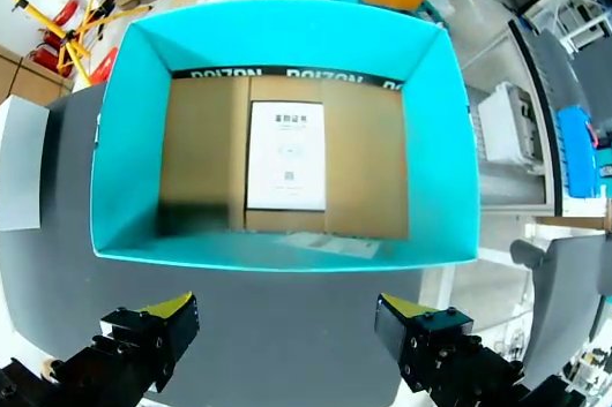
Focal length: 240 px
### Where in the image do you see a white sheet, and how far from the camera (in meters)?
(288, 156), 0.347 m

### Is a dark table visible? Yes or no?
Yes

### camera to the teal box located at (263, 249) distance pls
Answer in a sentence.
The picture puts the teal box located at (263, 249) at a depth of 0.236 m.

